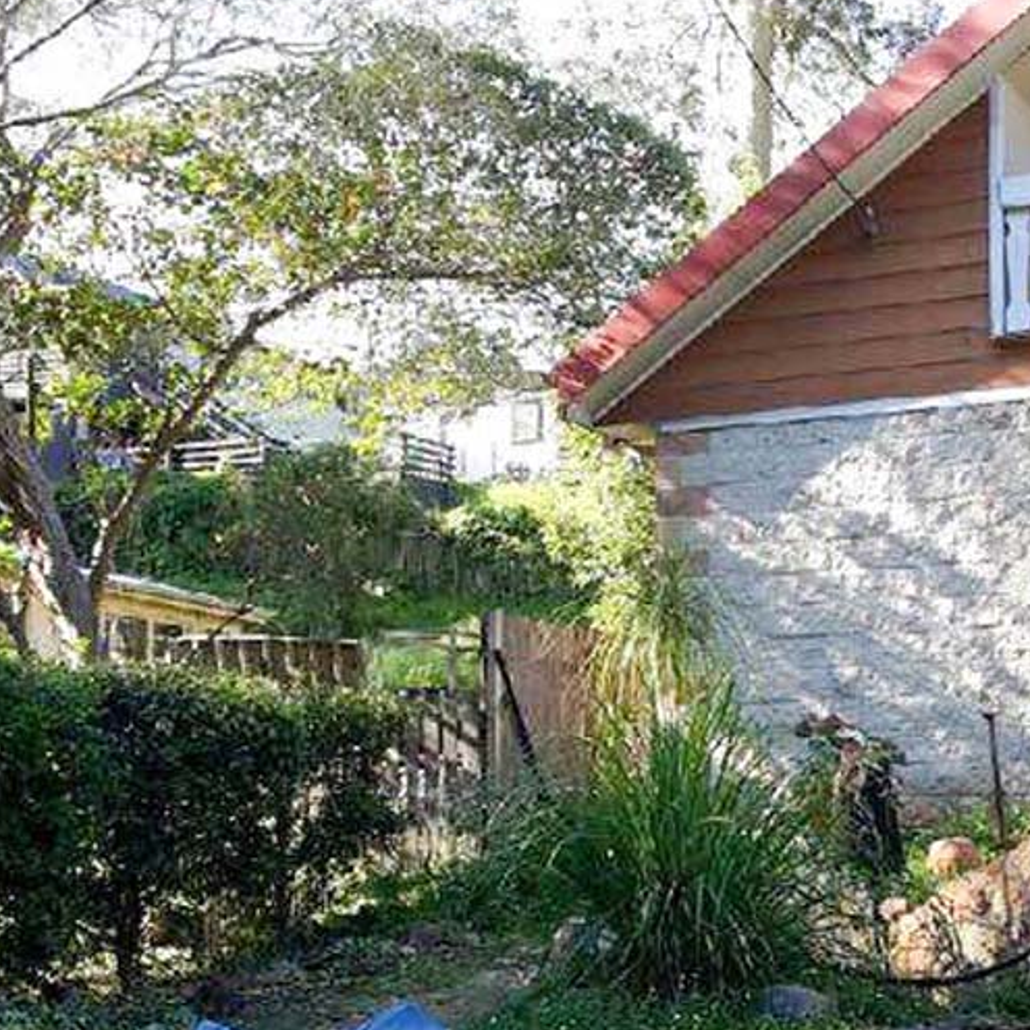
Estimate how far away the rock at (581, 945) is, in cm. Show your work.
Edges: (548, 945), (615, 945)
Physical size ≈ 26.9 cm
Size in pixels = 615 - 548 = 67 px
Focal length ≈ 2050 px
Depth = focal length * physical size / size in pixels = 2050 * 26.9 / 67 = 823.1 cm
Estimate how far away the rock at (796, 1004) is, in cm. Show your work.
Edges: (760, 1003), (832, 1006)
Physical size ≈ 26.8 cm
Size in pixels = sqrt((832 - 760)^2 + (1006 - 1003)^2) = 72 px
Depth = focal length * physical size / size in pixels = 2050 * 26.8 / 72 = 763.1 cm
